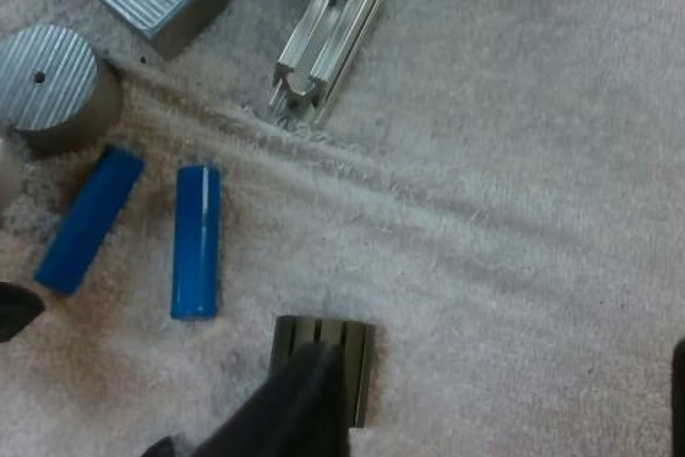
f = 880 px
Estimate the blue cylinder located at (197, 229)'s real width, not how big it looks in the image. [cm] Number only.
1.7

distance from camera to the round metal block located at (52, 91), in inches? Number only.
14.9

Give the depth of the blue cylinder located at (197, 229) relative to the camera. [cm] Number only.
37.4

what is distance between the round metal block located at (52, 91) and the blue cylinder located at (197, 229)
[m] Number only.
0.085

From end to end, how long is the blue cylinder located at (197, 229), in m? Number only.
0.065

